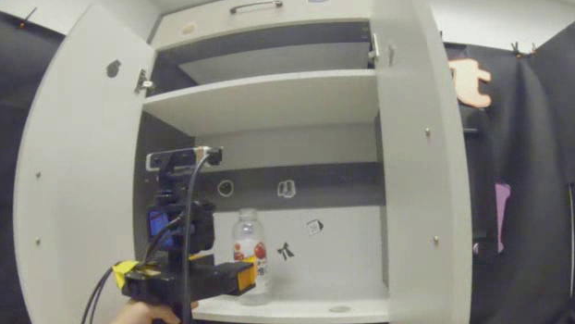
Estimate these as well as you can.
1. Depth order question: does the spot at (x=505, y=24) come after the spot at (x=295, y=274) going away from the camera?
yes
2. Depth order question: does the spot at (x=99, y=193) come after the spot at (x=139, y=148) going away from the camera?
no
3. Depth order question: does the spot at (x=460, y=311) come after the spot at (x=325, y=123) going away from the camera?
no
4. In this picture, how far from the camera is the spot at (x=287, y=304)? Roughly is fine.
Maybe 516mm.
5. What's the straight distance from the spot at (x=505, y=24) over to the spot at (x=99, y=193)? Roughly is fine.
Close to 1755mm.
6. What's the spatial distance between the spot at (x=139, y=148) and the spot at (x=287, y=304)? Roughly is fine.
About 468mm.
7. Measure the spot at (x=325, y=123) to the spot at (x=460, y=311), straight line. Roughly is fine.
Just about 657mm.
